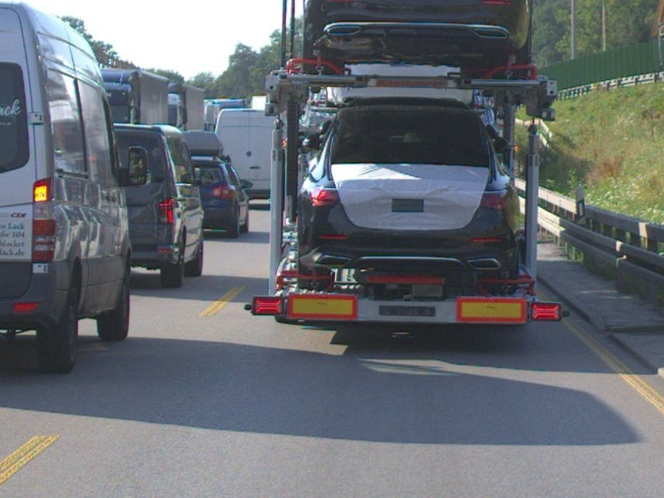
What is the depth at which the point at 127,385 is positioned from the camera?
1784cm

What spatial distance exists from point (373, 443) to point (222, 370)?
5097mm

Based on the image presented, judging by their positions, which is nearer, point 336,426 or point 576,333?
point 336,426

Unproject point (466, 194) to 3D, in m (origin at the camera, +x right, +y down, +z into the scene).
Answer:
(1.07, -0.43, 20.52)

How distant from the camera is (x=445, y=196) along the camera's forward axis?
2049 centimetres

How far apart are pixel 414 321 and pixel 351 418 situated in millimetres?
5170

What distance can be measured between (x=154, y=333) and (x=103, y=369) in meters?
3.75

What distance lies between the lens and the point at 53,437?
14427mm

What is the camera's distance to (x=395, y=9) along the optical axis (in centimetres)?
2039

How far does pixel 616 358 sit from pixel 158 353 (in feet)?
12.1

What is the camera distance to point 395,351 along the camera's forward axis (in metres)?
21.5

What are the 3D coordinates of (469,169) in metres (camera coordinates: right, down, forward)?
(1.11, -0.64, 20.88)

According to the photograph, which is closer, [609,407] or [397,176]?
[609,407]

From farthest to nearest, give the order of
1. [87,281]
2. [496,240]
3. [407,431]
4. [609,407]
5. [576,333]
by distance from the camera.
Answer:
[576,333], [496,240], [87,281], [609,407], [407,431]

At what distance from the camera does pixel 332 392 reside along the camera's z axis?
688 inches

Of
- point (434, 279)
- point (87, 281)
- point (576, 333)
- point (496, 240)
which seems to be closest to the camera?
point (87, 281)

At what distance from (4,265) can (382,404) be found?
2.73 meters

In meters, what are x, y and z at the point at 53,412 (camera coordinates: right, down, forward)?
(-1.69, 0.99, 15.83)

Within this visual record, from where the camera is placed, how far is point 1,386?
17.6 meters

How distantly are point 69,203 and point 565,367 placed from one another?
179 inches

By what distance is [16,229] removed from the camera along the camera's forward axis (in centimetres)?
1725

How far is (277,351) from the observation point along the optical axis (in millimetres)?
20985

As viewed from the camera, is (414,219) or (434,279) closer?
(414,219)
